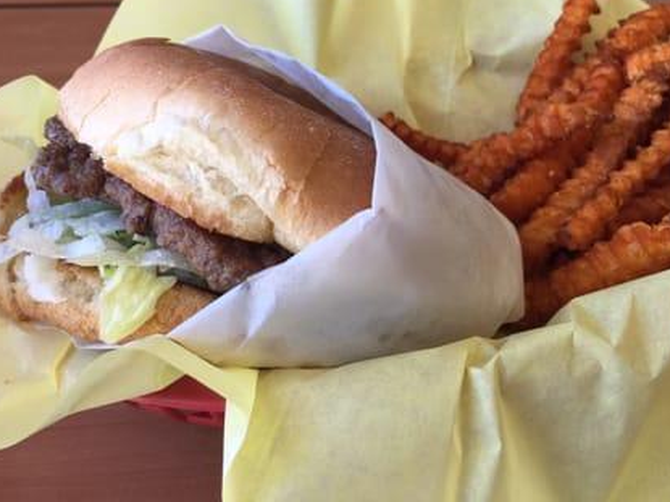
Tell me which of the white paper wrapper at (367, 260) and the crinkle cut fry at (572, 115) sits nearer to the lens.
white paper wrapper

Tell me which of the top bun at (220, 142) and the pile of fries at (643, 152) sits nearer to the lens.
top bun

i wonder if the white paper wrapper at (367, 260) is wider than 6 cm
Yes

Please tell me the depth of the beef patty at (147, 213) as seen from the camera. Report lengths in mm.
433

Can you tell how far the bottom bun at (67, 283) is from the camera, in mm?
434

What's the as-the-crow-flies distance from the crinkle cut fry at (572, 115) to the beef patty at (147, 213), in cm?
15

